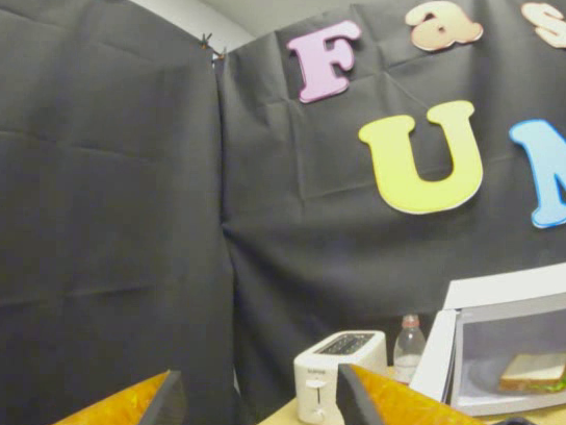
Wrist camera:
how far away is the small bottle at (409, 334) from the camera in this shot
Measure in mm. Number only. 560
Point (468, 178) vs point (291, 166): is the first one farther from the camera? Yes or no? No.
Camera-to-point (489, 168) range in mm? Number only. 744
